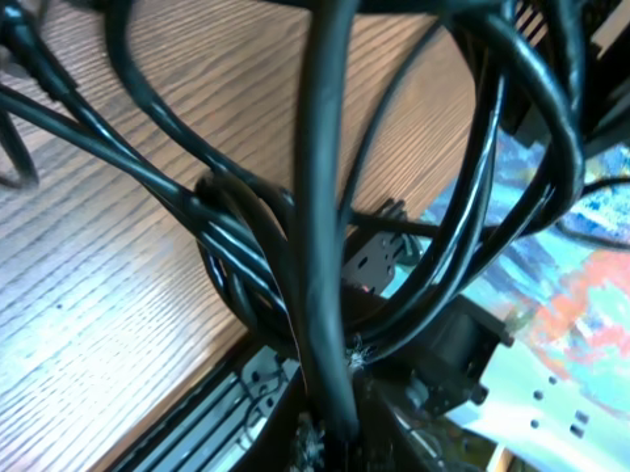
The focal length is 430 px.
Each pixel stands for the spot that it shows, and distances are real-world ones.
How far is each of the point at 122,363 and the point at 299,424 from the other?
25.4 centimetres

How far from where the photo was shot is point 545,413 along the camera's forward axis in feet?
0.867

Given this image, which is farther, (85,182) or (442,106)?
(442,106)

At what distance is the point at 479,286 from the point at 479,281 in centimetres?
1.8

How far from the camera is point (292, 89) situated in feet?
1.099

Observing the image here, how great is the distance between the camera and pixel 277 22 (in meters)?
0.312

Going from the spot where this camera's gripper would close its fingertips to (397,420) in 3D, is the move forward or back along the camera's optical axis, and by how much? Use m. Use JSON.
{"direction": "back", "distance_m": 0.028}

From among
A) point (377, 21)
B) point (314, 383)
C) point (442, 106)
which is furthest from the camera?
point (442, 106)

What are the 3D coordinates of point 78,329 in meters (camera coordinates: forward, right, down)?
(0.259, -0.139, 0.055)

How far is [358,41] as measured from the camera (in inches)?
14.84

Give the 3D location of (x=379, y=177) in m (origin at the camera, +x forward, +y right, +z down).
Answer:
(0.446, 0.069, -0.061)

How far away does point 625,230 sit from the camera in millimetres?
732

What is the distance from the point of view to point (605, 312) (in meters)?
0.860

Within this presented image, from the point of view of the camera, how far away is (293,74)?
1.091 ft

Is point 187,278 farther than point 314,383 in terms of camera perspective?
Yes

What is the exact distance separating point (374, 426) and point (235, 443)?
320mm

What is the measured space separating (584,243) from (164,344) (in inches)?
31.94

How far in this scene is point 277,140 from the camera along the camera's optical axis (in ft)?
1.104

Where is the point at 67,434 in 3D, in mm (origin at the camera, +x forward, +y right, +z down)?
(268, -151, 121)

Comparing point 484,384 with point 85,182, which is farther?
point 484,384

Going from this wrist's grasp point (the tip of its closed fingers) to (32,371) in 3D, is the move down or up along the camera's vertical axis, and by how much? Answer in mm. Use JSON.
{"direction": "down", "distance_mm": 42}

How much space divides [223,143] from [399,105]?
0.722 feet

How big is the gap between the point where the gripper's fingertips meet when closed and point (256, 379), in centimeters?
26.7

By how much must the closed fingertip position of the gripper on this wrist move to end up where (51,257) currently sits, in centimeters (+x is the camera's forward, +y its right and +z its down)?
(14.6, -14.8, -2.2)

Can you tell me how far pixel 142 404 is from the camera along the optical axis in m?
0.301

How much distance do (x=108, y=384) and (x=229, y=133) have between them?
18.4 cm

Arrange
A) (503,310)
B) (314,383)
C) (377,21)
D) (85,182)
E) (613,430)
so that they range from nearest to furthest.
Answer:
(314,383)
(85,182)
(613,430)
(377,21)
(503,310)
